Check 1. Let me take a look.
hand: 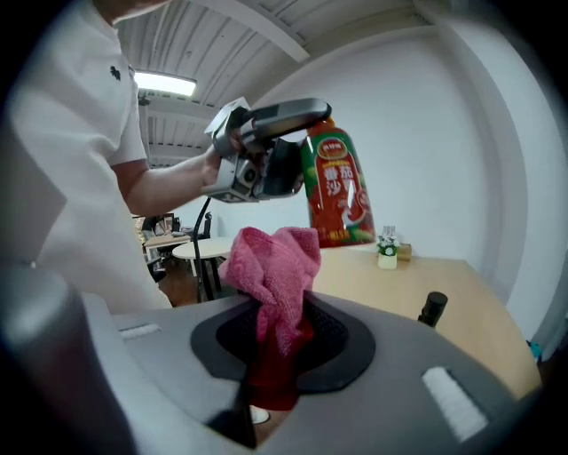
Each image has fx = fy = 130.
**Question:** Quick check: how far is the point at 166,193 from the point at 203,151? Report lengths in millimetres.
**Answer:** Around 3968 mm.

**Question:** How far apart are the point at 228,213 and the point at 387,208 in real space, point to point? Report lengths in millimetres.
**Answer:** I'd say 2205 mm.

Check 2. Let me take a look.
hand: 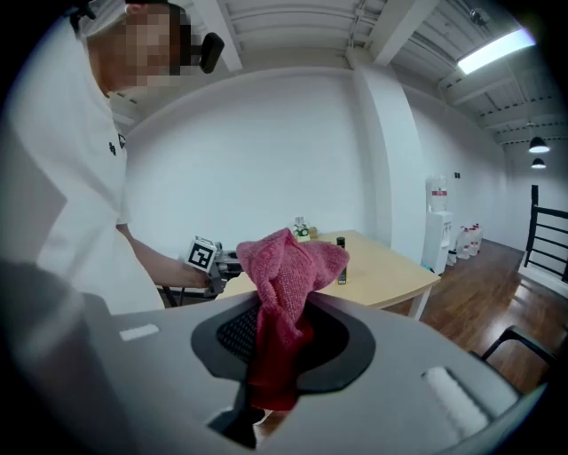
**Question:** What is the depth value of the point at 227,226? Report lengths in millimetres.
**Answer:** Roughly 1311 mm from the viewpoint.

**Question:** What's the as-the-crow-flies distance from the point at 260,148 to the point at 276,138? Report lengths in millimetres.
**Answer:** Around 188 mm.

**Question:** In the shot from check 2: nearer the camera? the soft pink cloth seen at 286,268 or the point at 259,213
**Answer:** The closer one is the soft pink cloth seen at 286,268.

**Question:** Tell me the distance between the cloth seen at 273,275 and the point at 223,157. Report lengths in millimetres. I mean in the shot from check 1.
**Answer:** Around 151 mm.

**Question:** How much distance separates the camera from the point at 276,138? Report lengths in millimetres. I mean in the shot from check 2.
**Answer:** It's about 1173 mm away.

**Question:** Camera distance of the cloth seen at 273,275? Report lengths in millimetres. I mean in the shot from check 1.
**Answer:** The depth is 86 mm.

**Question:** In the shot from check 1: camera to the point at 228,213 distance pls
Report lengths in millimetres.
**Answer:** Depth: 2208 mm.

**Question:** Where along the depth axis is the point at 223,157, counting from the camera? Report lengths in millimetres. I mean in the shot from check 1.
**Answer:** It's 148 mm away.

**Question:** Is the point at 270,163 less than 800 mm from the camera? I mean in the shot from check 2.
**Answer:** No

